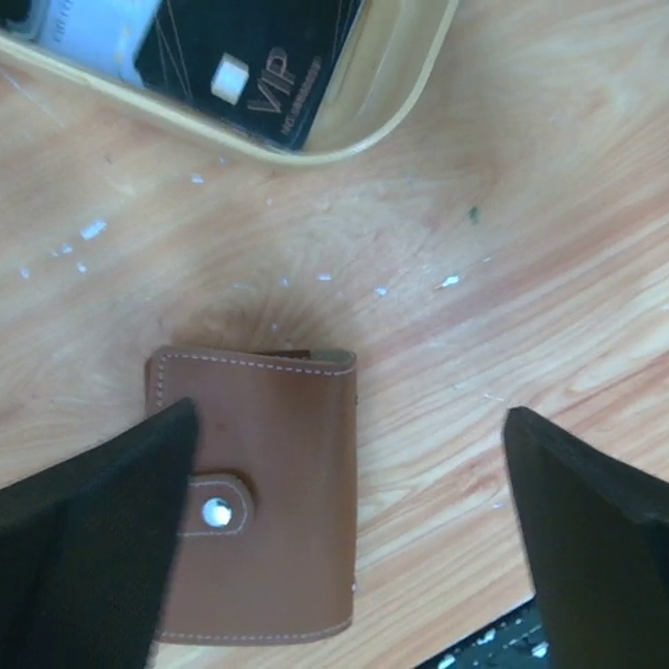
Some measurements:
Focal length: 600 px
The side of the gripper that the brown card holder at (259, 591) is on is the left.
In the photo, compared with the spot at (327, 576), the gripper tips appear higher.
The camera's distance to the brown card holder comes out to 20.6 centimeters.
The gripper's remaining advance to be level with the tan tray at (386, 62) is 12.3 centimeters.
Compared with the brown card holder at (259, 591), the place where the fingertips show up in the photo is higher.
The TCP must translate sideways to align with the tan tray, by 0.9 centimeters right.
